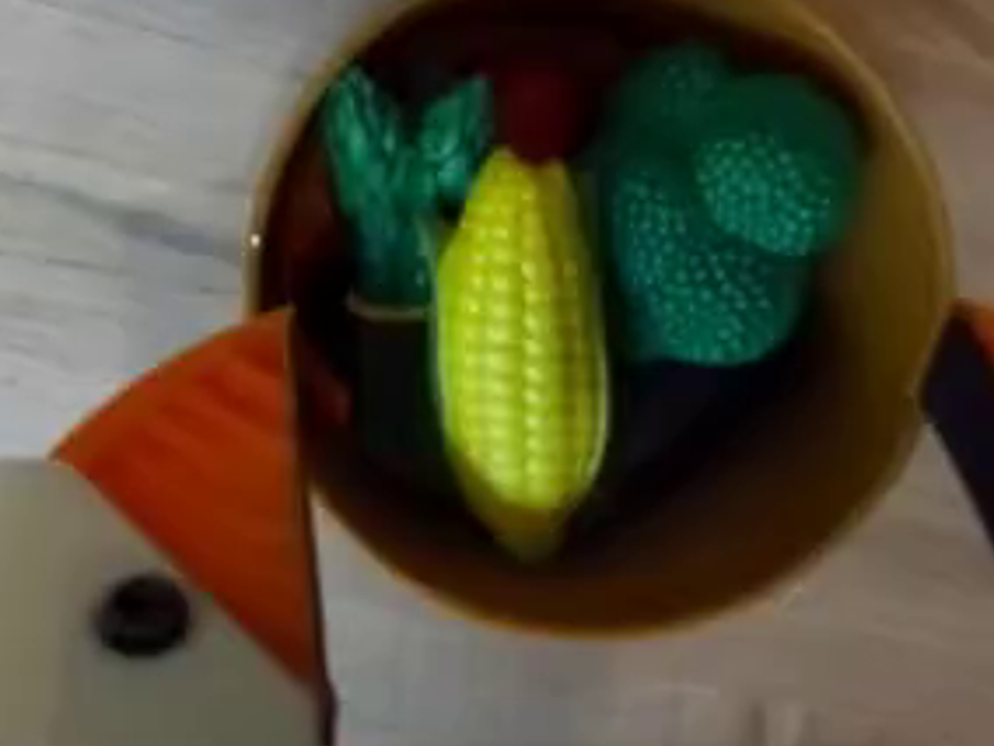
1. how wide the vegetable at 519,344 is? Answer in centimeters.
3.2 centimeters
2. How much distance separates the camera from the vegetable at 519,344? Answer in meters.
0.236 meters
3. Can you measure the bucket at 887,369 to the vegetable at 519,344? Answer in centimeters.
8.3 centimeters
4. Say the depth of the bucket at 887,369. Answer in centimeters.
26.1 centimeters
